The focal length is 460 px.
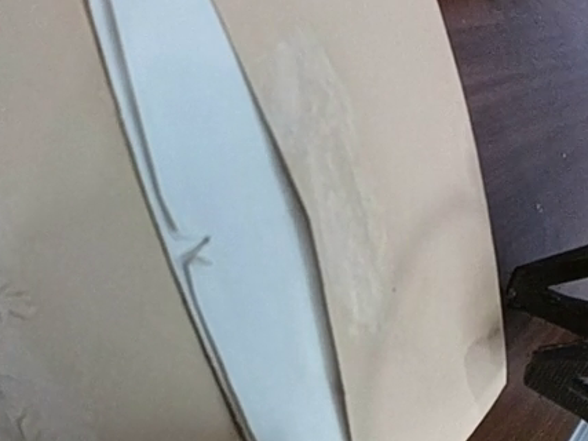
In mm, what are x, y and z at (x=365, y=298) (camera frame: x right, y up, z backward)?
(18, -19, -114)

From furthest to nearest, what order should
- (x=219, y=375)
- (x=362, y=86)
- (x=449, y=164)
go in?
(x=449, y=164), (x=362, y=86), (x=219, y=375)

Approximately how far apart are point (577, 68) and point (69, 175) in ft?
0.928

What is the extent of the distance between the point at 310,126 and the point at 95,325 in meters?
0.061

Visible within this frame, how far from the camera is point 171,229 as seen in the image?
81 millimetres

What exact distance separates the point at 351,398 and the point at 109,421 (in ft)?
0.206

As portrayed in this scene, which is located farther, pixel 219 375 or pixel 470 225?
pixel 470 225

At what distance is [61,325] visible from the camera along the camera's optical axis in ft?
0.226

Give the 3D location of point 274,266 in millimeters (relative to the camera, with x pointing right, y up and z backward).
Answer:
(-4, -10, -96)

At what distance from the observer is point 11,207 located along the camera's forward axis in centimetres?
6.4

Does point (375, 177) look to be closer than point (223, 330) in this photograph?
No

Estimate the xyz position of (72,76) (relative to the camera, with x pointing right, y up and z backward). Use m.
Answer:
(-0.037, 0.025, -0.069)

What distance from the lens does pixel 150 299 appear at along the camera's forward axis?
0.079m

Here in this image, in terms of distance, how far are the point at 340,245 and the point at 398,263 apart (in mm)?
23

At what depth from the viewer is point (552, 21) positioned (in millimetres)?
214

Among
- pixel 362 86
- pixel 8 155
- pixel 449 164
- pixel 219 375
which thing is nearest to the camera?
pixel 8 155

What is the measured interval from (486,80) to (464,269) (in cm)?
7.1

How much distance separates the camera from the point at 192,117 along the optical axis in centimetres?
8.3

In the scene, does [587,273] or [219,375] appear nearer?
[219,375]

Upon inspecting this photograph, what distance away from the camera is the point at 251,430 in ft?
0.304

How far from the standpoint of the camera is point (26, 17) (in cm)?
6.4

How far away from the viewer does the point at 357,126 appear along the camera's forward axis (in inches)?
4.37

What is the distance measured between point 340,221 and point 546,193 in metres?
0.140
